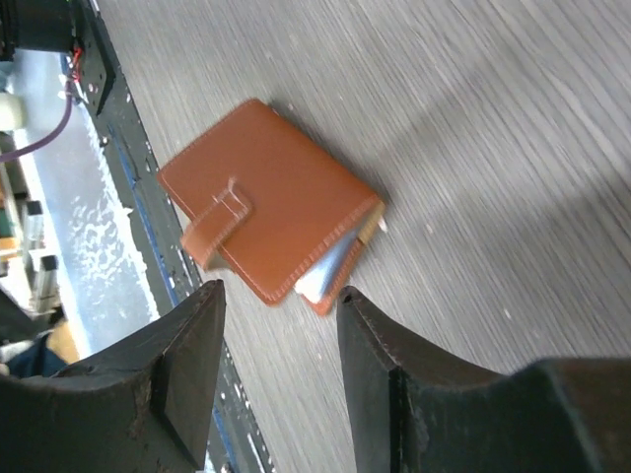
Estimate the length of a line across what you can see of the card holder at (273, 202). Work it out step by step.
Actual size ~ 10.9 cm
Edge pixels: (187, 148), (348, 276)
Apparent size = sqrt((348 - 187)**2 + (276 - 148)**2) = 206 px
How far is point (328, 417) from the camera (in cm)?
25.8
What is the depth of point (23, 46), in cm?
42.7
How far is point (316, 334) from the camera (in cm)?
25.2
